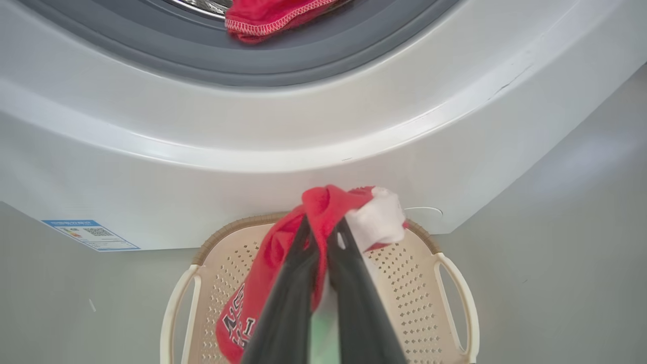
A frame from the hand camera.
The distance from the camera to point (169, 178) comes out to 230 millimeters.
The depth of point (519, 147) is 242 millimeters.
In this image, the depth of point (507, 331) is roughly 379 millimeters.
Point (281, 137) has a depth from the camera of 224 millimeters.
